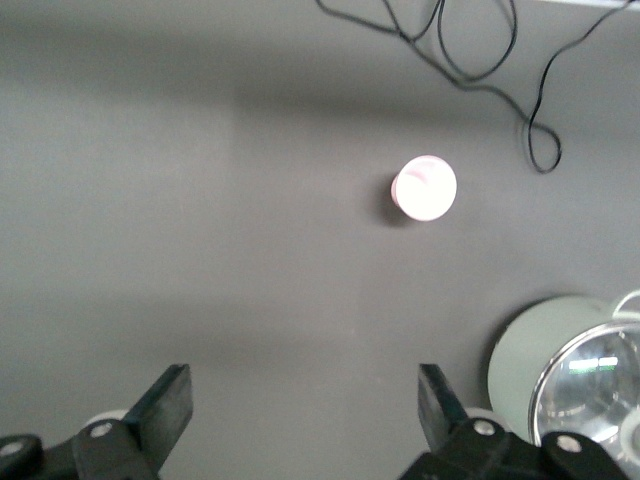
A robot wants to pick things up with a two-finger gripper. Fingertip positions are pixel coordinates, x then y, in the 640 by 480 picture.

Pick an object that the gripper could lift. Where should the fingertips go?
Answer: [[420, 154], [432, 221]]

